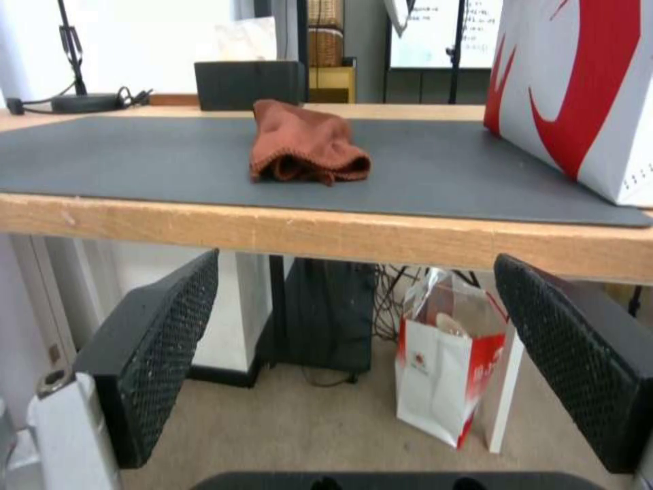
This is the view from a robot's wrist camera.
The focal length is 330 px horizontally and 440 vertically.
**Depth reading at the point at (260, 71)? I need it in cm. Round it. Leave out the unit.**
72

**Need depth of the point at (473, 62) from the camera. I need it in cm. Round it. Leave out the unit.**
229

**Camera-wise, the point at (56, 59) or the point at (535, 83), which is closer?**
point at (535, 83)

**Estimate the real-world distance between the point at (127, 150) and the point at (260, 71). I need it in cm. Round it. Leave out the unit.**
39

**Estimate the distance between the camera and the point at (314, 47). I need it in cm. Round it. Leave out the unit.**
222

